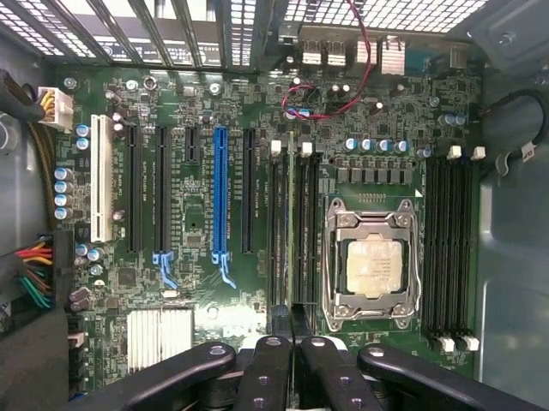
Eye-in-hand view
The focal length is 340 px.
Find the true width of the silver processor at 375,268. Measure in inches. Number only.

1.7

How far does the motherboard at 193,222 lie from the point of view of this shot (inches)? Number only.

9.7

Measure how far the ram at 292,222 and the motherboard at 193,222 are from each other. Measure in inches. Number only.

2.8

